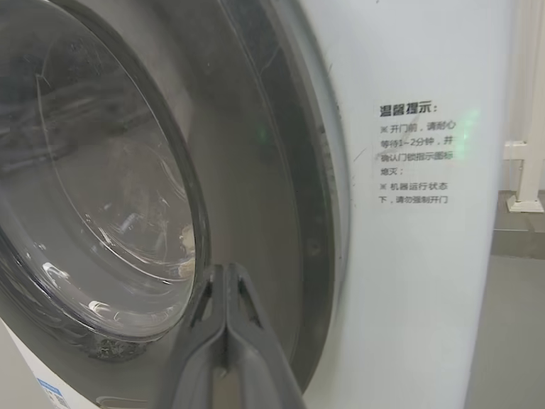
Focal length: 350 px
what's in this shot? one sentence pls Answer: A dark gripper in front of the round glass door of a white front-loading washing machine, with Chinese text printed on the panel to the right.
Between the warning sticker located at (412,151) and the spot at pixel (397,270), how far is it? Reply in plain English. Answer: The Euclidean distance from the spot at pixel (397,270) to the warning sticker located at (412,151) measures 0.060m.
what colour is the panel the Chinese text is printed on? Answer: white
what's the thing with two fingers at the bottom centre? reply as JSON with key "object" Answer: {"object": "gripper"}
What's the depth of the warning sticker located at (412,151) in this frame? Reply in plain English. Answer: The range from the camera to the warning sticker located at (412,151) is 0.158m.
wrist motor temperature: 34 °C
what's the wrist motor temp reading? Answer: 34 °C
